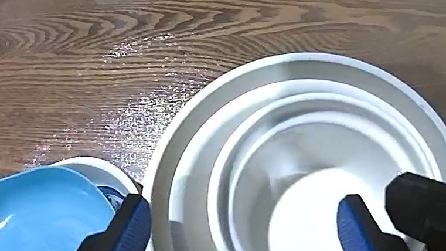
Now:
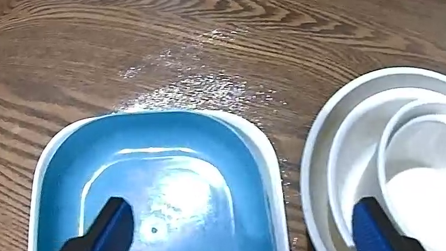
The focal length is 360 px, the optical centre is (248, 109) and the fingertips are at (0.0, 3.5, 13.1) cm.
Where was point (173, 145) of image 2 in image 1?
[52, 201]
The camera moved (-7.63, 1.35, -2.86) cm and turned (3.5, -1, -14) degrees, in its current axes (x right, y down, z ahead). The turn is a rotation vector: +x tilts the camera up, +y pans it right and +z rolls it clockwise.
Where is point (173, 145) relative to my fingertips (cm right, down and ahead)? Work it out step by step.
Match in image 1: (52, 201)
Lens distortion: too large to triangulate
Depth by eye ≈ 20.8 cm
Right of the camera = (x - centre x) × depth / focal length = (173 - 248) × 20.8 / 360 = -4.3 cm
Down from the camera = (y - centre y) × depth / focal length = (145 - 109) × 20.8 / 360 = 2.1 cm
From the fingertips = (right, down, depth) - fingertips = (-4.3, 2.1, 20.8) - (0.0, 3.5, 13.1) = (-4.3, -1.4, 7.7) cm
Between the fingers? no
